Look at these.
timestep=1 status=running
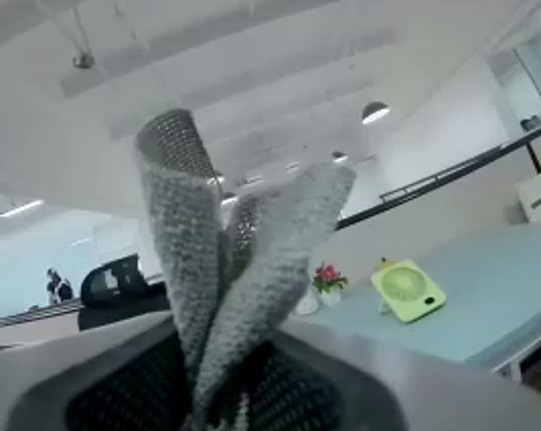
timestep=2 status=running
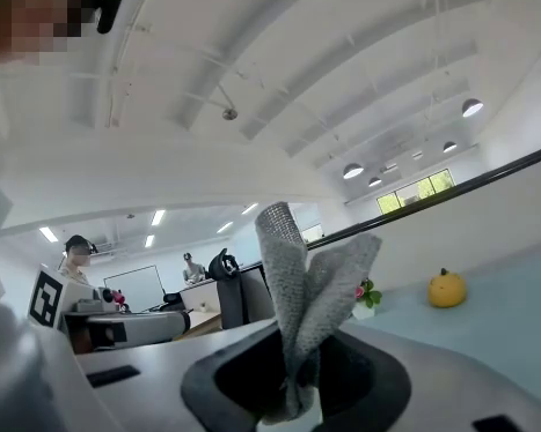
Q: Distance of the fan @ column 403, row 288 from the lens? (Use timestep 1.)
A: 78 centimetres
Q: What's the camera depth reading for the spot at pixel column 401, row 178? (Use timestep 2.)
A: 462 centimetres
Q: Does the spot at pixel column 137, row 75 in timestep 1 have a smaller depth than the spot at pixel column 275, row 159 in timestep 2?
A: yes
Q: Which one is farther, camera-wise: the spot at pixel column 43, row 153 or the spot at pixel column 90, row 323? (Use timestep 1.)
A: the spot at pixel column 43, row 153
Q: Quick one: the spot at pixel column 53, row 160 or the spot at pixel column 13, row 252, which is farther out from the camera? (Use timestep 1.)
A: the spot at pixel column 13, row 252
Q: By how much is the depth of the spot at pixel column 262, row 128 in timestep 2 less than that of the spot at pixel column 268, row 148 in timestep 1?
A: 356 centimetres
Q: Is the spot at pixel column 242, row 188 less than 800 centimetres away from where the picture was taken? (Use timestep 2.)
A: yes
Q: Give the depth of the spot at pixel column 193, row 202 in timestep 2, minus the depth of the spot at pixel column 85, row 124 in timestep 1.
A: -100 centimetres
